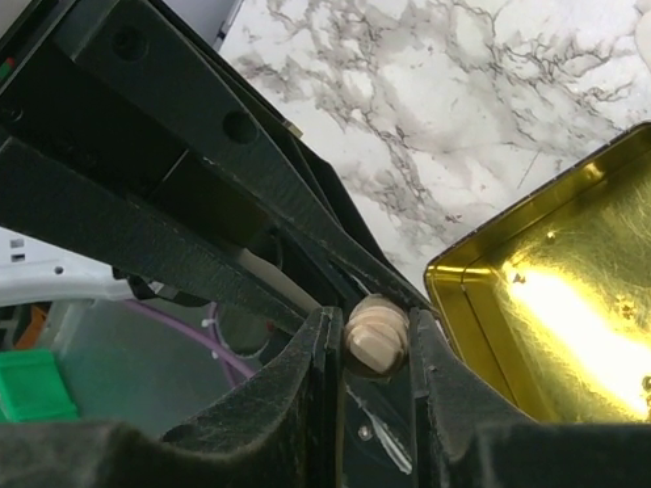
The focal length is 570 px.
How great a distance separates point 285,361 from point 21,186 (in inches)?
3.17

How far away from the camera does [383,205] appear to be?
1.516ft

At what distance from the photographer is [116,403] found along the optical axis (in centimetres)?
72.8

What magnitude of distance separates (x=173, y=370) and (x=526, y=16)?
0.500 m

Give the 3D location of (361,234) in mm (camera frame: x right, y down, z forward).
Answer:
(13, -3, 199)

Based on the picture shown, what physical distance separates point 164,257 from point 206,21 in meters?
0.583

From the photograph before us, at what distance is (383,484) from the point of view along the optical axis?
435 mm

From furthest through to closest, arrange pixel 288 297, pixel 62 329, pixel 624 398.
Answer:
pixel 62 329 > pixel 624 398 > pixel 288 297

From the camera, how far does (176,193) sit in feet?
0.571

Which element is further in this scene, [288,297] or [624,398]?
[624,398]

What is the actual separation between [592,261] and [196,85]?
277mm

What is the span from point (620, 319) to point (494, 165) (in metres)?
0.137

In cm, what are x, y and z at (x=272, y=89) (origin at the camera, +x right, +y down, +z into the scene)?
(-5.1, -15.3, 57.5)

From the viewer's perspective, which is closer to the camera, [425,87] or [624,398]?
[624,398]

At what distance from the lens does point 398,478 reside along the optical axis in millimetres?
426

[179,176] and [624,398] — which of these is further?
[624,398]

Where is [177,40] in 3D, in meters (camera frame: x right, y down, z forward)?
(-0.035, -0.049, 0.143)

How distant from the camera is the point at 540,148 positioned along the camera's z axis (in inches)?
14.58

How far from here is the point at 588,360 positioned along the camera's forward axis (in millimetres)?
333

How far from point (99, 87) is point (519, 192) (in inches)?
11.68

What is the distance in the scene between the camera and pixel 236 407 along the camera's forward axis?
0.277 feet

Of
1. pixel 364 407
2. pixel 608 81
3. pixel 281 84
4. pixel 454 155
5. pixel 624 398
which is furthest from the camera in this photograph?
pixel 281 84

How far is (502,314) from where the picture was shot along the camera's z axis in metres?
0.377
